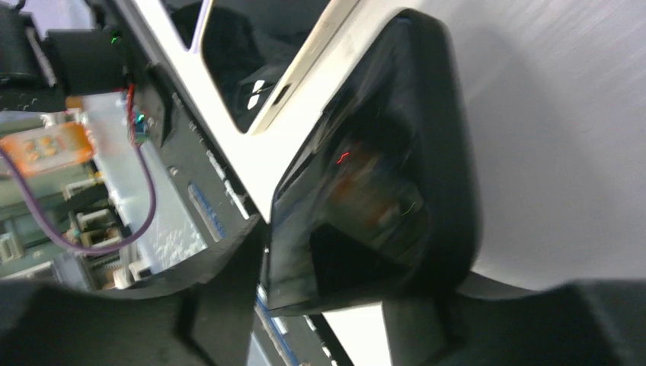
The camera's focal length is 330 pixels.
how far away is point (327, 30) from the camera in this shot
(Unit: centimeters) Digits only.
13.5

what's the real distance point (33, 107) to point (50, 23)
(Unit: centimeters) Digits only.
40.5

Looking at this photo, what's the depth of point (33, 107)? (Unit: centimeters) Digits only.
29.1

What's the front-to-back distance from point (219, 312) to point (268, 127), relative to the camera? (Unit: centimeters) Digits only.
12.0

